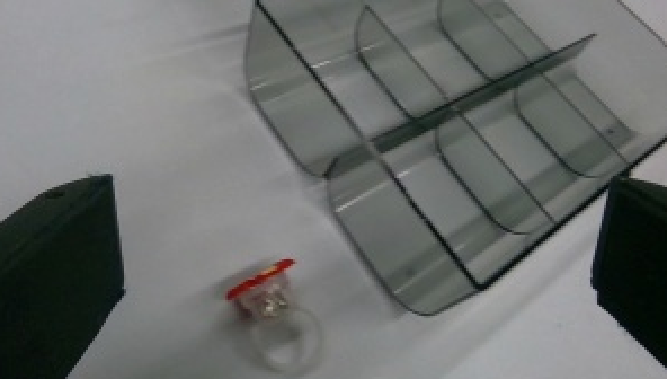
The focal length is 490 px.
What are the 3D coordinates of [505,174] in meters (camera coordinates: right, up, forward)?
(0.078, 0.007, 0.225)

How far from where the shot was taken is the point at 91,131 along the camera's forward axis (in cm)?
17.7

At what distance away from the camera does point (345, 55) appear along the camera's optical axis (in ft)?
0.755

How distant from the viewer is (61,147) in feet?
0.561

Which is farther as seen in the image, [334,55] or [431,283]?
[334,55]

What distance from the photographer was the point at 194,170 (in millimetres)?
182

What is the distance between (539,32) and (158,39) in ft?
0.693

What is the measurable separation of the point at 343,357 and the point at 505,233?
0.090 metres

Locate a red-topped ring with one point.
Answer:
(278,323)

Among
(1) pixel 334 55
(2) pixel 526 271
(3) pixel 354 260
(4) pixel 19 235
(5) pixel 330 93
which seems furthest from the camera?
(1) pixel 334 55

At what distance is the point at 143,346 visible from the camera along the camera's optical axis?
151mm

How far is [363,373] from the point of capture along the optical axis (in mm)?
167

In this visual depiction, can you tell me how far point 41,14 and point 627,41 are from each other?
276 millimetres

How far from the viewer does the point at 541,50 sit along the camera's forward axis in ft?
0.922

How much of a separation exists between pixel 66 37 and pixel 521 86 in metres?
0.210

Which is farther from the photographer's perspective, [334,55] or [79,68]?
[334,55]

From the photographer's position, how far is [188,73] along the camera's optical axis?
20.1 centimetres

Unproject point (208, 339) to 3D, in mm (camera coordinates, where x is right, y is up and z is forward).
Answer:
(-40, -48, 157)
